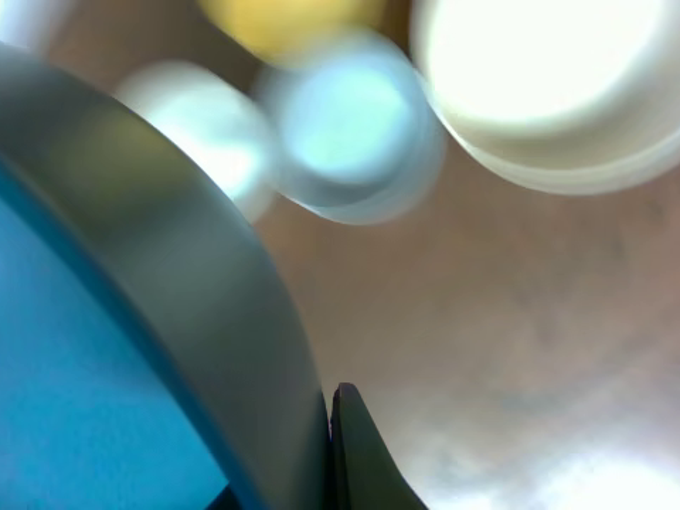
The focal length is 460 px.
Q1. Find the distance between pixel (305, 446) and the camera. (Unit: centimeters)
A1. Roughly 6.7 cm from the viewpoint.

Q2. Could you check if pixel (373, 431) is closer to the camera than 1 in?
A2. No

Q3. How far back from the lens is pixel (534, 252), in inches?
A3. Approximately 13.1 in.

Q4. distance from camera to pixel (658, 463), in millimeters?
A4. It's roughly 319 mm from the lens.

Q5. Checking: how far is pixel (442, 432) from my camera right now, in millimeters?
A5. Maybe 348 mm.

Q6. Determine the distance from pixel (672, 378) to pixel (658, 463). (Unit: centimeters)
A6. About 5.9 cm apart.

